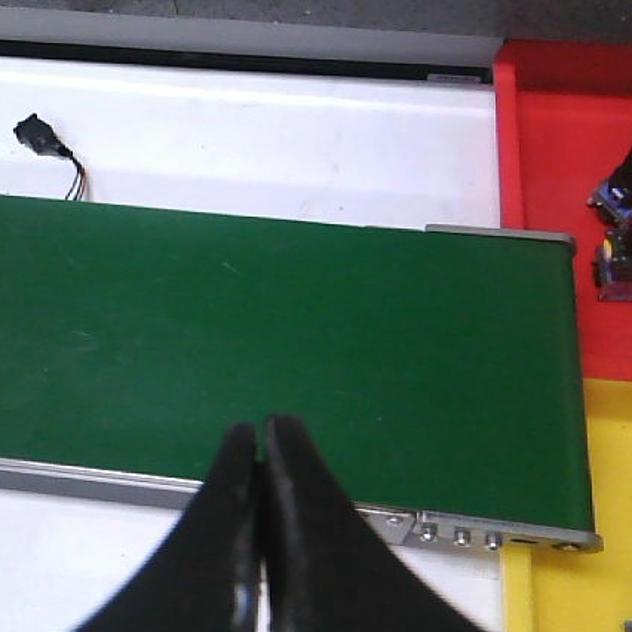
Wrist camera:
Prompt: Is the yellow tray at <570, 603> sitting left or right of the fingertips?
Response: Right!

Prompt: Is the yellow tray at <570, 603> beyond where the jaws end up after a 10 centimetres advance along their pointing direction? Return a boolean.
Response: True

